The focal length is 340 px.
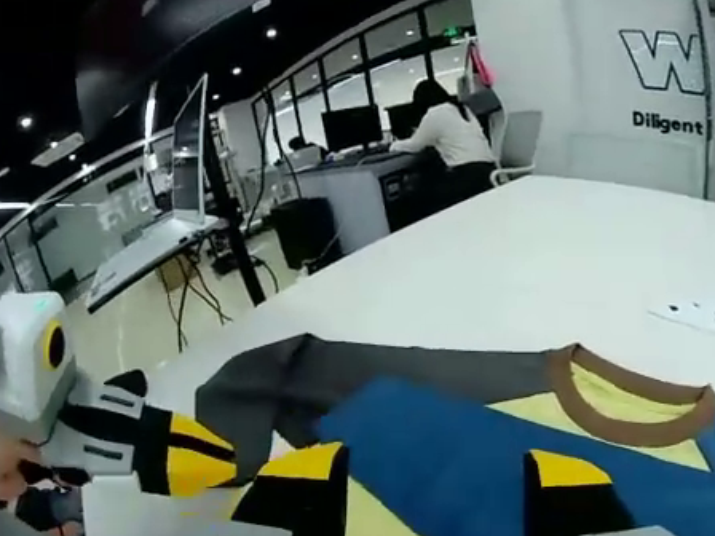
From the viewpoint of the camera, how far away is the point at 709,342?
174mm

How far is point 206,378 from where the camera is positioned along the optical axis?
0.35 meters

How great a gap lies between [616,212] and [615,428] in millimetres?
522

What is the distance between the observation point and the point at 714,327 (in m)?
0.18

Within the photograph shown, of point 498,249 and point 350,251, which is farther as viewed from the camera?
point 350,251

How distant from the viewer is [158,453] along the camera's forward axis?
154 mm

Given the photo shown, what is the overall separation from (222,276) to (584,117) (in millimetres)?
3581

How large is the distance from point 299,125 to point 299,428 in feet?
18.46

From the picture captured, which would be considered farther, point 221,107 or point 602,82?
point 221,107

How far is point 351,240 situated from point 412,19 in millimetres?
2702

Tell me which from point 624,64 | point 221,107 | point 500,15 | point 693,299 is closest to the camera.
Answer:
point 693,299

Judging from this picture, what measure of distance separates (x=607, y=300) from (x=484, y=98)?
2213mm

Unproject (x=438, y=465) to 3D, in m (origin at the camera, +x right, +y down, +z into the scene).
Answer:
(0.046, 0.124, 0.181)

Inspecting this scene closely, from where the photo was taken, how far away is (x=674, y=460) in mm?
111

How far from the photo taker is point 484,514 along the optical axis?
0.464 feet

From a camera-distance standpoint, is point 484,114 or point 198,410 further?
point 484,114

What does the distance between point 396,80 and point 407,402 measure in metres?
4.04

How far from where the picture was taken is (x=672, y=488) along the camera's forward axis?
0.09 m

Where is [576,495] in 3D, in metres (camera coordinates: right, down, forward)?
(0.055, 0.060, 0.059)

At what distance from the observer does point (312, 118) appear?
4.94 metres

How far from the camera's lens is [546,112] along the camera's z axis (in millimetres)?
1872

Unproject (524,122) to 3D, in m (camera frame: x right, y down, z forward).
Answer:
(0.968, -0.930, 1.750)

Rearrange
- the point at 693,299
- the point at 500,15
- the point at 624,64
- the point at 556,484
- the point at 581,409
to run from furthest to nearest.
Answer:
the point at 500,15, the point at 624,64, the point at 693,299, the point at 581,409, the point at 556,484
